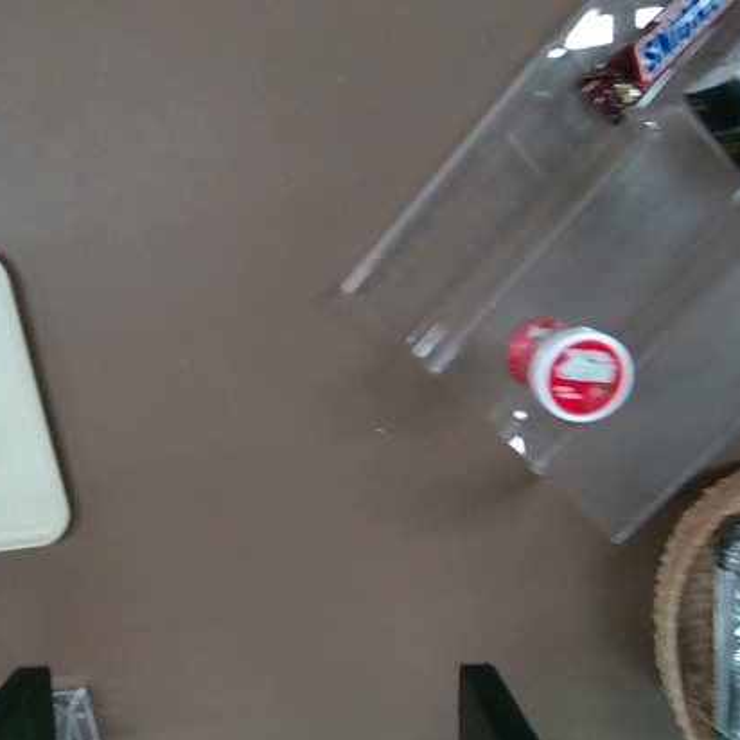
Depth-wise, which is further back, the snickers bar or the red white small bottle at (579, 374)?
The snickers bar.

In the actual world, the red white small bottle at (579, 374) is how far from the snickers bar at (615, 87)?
Approx. 225 mm.

